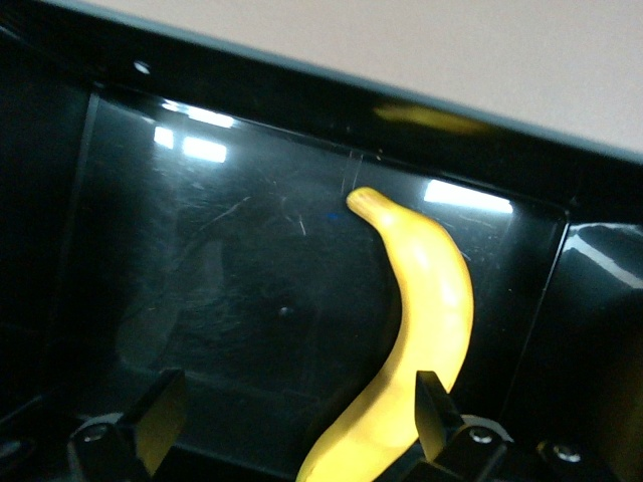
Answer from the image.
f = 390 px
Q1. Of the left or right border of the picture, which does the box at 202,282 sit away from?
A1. right

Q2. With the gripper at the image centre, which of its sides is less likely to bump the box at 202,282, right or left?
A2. right

